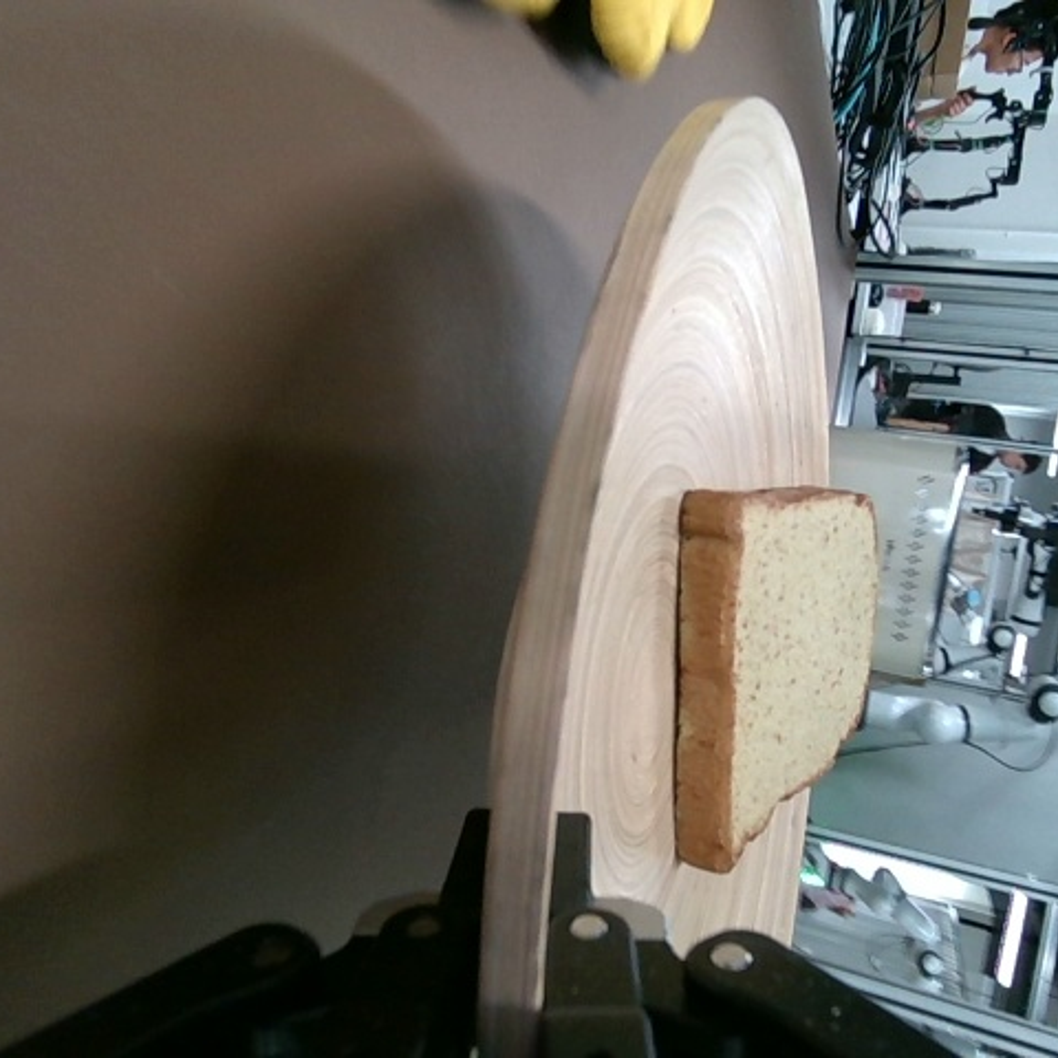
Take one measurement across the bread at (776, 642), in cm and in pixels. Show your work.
True size: about 9.0 cm
Edge pixels: (774, 806), (778, 491)
Size in pixels = sqrt((778 - 774)^2 + (806 - 491)^2) = 315 px
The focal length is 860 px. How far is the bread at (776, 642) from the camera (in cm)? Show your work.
Depth = focal length * true size / size in pixels = 860 * 9.0 / 315 = 24.6 cm
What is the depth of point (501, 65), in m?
0.22
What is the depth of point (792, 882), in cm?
31.4
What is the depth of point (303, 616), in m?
0.17
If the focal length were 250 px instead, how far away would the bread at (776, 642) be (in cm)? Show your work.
Depth = focal length * true size / size in pixels = 250 * 9.0 / 315 = 7.1 cm
